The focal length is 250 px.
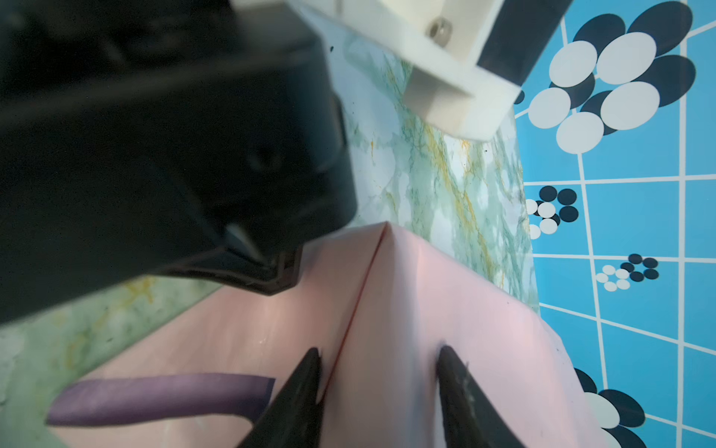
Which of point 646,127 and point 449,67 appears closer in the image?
point 449,67

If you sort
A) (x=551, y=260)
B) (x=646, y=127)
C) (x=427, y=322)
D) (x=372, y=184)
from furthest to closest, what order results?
(x=551, y=260)
(x=646, y=127)
(x=372, y=184)
(x=427, y=322)

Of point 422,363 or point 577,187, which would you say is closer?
point 422,363

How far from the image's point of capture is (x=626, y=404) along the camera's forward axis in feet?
1.287

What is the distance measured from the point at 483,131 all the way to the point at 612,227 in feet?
1.366

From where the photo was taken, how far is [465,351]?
0.100 metres

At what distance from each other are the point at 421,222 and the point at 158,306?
0.171 metres

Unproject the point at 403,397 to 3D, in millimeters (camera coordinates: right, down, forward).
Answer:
(7, 49, 73)

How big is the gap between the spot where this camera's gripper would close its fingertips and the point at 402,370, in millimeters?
22

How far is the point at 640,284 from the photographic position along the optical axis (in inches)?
14.00

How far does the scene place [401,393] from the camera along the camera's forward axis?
2.86 inches

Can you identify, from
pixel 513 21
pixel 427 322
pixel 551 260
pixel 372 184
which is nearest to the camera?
pixel 513 21

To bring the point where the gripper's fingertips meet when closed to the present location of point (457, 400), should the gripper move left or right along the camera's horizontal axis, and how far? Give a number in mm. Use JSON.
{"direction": "right", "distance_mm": 23}

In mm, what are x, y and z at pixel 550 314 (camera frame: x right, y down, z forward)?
(301, 160, 441)

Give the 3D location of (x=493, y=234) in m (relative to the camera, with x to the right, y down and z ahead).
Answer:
(0.141, 0.019, 0.306)

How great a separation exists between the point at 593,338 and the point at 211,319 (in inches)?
21.01

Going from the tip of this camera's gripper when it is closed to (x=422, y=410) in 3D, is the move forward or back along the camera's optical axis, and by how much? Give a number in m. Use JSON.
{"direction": "back", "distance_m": 0.018}

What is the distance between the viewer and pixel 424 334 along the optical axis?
8.6 cm

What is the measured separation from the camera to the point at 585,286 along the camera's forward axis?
1.312 feet

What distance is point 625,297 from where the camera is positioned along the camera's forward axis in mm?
370

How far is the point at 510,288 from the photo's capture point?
1.086ft

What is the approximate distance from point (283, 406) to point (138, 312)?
0.073 m

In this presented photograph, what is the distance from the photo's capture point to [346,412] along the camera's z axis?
74 mm

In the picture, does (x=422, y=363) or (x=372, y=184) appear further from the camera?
(x=372, y=184)

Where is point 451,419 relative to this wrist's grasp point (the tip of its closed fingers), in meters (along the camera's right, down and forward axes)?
(0.023, 0.007, -0.018)

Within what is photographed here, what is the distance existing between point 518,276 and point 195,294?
370 mm
